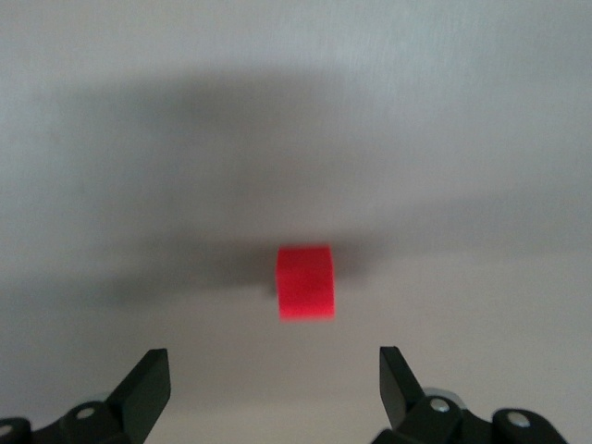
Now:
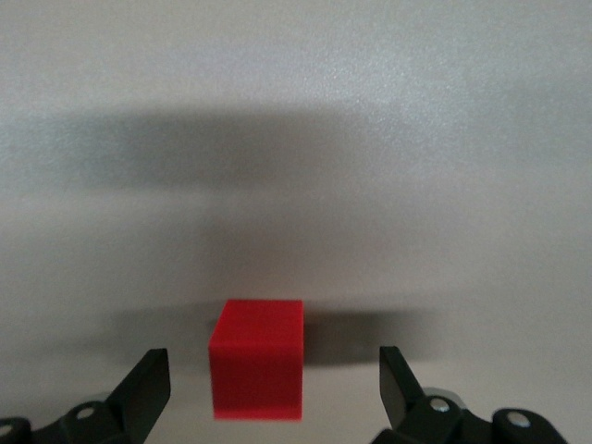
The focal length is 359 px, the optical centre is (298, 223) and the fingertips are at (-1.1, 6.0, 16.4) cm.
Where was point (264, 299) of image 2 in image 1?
[298, 244]
